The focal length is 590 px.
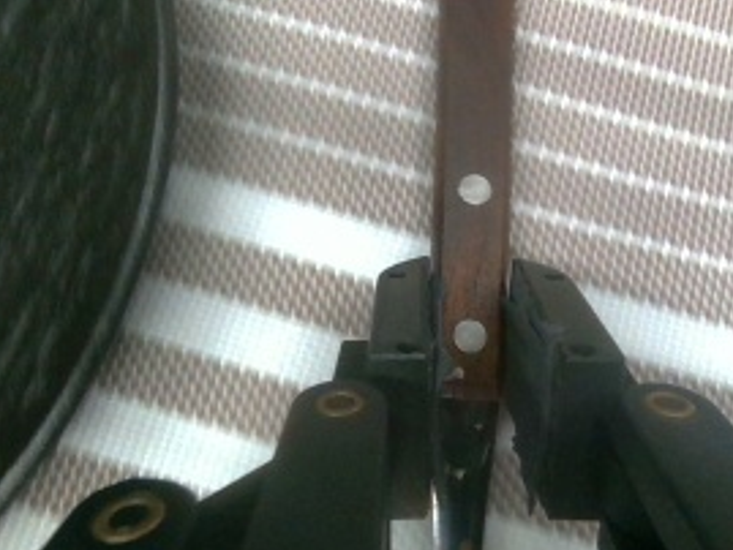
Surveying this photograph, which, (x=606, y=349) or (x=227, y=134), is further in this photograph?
(x=227, y=134)

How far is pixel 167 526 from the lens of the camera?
0.057 metres

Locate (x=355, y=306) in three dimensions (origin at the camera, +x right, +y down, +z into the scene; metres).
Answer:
(-0.002, 0.006, 0.113)

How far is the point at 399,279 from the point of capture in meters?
0.090

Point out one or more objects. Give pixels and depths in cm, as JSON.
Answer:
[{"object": "riveted wooden handle", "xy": [475, 88], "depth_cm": 9.6}]

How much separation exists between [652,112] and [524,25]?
33 millimetres

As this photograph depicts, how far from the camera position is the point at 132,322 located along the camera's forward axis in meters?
0.114

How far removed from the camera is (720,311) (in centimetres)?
10.9

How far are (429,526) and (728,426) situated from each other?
4.4 centimetres

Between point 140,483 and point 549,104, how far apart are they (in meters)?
0.101

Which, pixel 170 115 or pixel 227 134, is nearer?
pixel 170 115

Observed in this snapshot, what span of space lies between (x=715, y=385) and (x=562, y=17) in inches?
3.22

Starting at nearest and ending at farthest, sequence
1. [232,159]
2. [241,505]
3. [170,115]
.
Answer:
[241,505]
[170,115]
[232,159]

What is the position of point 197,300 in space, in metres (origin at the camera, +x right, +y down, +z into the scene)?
(-0.032, 0.005, 0.114)

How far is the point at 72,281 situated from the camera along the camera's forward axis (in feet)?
0.314

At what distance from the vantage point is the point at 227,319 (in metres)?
0.113

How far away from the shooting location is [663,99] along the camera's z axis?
0.391ft

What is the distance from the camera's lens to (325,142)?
0.396 feet
